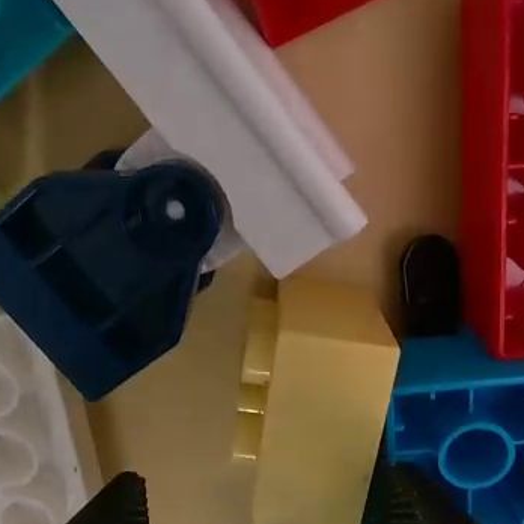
Query: fingertips to the left of the pale yellow sloped brick at (330, 408)? Return a boolean.
Result: True
Query: If the gripper has to get away from the white bar at (201, 88), which way should it move vertically in the image, down or up?
Result: Down
Query: Measured directly from the gripper's fingertips, is the blue brick at (479, 449) more than 10 centimetres away? Return a boolean.
Result: False
